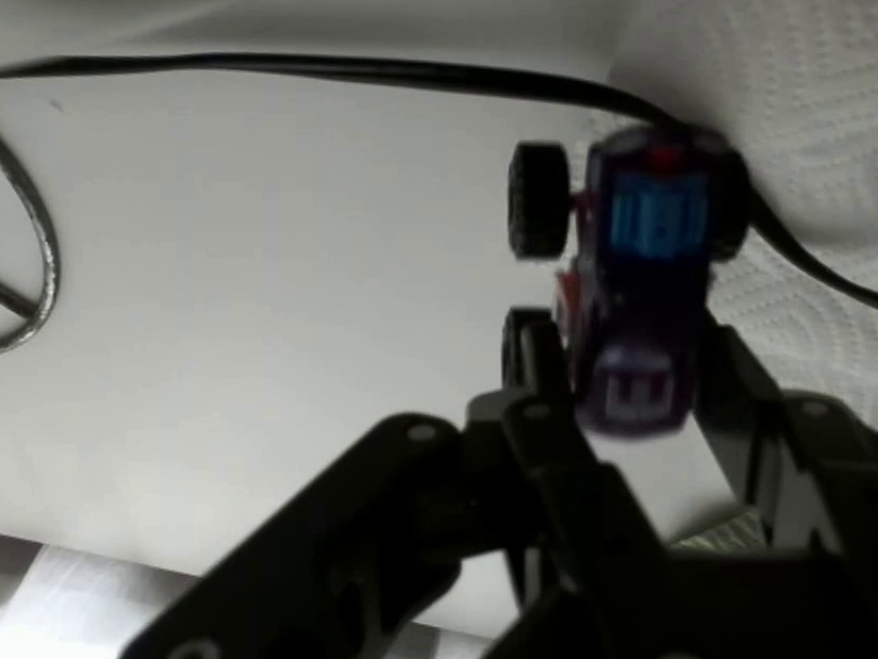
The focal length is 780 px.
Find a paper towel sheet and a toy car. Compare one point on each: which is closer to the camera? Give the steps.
Paper towel sheet: at (840, 34), depth ≈ 20.7 cm
Toy car: at (660, 202), depth ≈ 15.0 cm
Compare the depths: 15.0 < 20.7
Closer: toy car
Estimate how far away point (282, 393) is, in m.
0.315
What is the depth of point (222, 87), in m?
0.242
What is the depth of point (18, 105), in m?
0.256
